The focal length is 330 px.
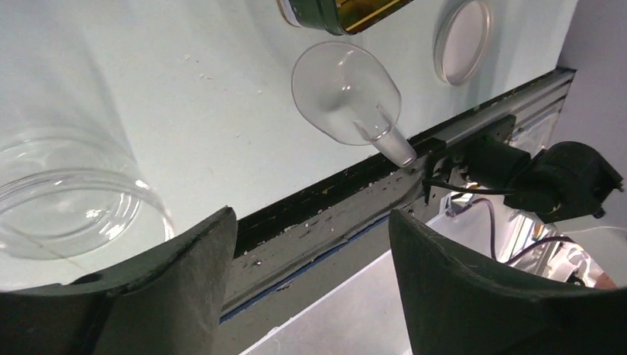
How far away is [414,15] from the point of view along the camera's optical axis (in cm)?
28.9

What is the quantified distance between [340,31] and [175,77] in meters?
0.098

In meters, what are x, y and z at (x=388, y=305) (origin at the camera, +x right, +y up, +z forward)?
(0.116, -0.197, 0.510)

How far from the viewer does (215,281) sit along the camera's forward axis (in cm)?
12.2

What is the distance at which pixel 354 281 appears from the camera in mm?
412

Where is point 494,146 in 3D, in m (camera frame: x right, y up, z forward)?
(0.235, 0.041, 0.429)

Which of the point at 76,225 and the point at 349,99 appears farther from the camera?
the point at 349,99

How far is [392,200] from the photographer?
389mm

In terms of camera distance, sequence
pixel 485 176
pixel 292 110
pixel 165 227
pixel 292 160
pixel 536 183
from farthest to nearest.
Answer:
pixel 485 176
pixel 536 183
pixel 292 160
pixel 292 110
pixel 165 227

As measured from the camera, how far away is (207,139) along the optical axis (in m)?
0.219

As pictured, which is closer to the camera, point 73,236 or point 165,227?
point 73,236

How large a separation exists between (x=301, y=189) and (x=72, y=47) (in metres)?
0.191

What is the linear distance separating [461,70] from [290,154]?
0.230 metres

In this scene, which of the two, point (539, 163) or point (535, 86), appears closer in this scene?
point (539, 163)

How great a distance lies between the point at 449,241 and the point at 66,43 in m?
0.186

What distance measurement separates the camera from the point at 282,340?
1.201 feet

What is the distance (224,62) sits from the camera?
0.672 ft

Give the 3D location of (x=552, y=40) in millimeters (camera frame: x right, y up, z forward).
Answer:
(352, 202, 484)

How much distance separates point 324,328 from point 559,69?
58.4 cm

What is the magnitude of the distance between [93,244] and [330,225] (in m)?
0.204

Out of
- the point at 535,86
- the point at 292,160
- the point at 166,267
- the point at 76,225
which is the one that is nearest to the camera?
the point at 166,267

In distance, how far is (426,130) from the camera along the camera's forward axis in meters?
0.391

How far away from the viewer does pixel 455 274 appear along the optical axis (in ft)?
0.263
